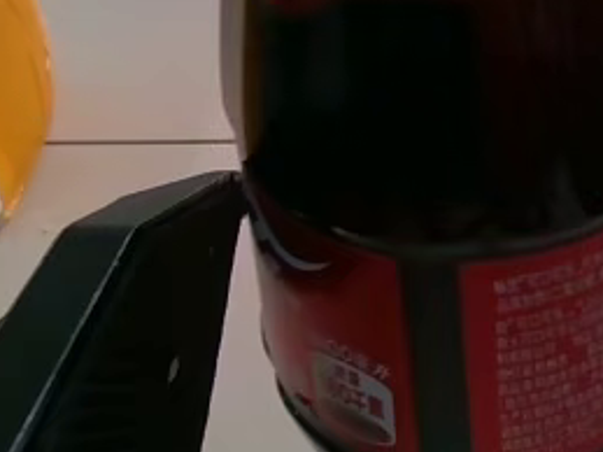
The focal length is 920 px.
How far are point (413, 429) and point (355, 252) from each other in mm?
23

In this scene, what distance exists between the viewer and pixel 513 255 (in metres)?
0.077

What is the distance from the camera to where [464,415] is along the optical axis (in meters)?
0.090

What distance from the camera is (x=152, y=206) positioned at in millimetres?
85

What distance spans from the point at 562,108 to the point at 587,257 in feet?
0.046

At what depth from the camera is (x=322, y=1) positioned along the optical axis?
2.95 inches

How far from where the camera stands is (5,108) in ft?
0.792

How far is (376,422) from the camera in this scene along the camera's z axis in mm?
96

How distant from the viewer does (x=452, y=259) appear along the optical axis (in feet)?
0.254

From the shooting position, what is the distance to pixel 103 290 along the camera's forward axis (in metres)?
0.071

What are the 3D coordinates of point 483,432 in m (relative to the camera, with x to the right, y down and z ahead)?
(0.018, 0.020, 0.091)

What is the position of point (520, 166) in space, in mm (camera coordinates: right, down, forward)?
(18, -5, 74)

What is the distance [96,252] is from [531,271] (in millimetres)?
36

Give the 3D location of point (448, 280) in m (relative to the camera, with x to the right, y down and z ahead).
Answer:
(0.013, 0.005, 0.079)

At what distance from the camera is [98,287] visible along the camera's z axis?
0.071 meters
